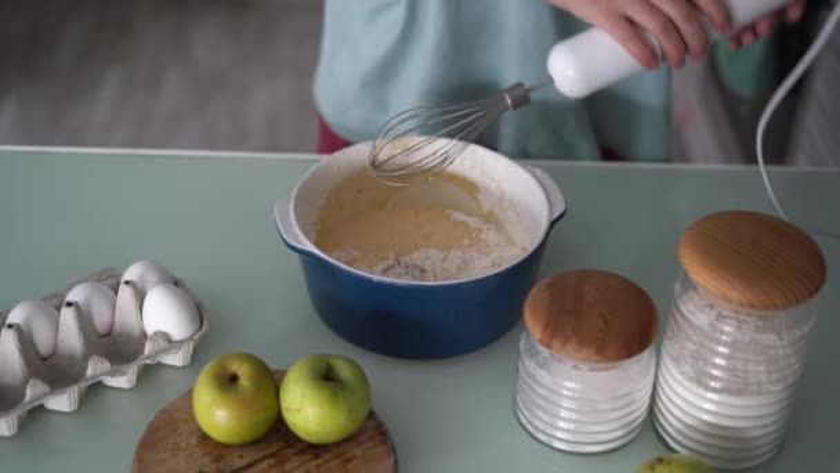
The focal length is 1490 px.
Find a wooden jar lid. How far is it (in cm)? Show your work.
Location: (753, 260)
Endpoints: (680, 242), (825, 277)
Size in pixels = √((825 - 680)² + (277 - 242)²) = 149 px
Physical size ≈ 10.4 cm
Distance = focal length × physical size / size in pixels = 1490 × 10.4 / 149 = 104.0 cm
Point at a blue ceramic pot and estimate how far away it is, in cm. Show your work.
Location: (422, 302)
Endpoints: (306, 280), (540, 255)
Size in pixels = √((540 - 306)² + (280 - 255)²) = 235 px
Physical size ≈ 18.3 cm
Distance = focal length × physical size / size in pixels = 1490 × 18.3 / 235 = 116.0 cm
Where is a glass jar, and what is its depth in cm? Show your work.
Location: (586, 361)
Endpoints: (575, 451), (597, 271)
Size in pixels = √((597 - 575)² + (451 - 271)²) = 181 px
Physical size ≈ 13.0 cm
Distance = focal length × physical size / size in pixels = 1490 × 13.0 / 181 = 107.0 cm
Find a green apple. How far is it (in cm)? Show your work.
Location: (235, 399)
Endpoints: (230, 444), (241, 353)
Size in pixels = √((241 - 230)² + (444 - 353)²) = 92 px
Physical size ≈ 6.6 cm
Distance = focal length × physical size / size in pixels = 1490 × 6.6 / 92 = 106.9 cm
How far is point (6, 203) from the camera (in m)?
1.309
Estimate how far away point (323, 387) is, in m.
1.059
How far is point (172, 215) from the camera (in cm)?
131.3
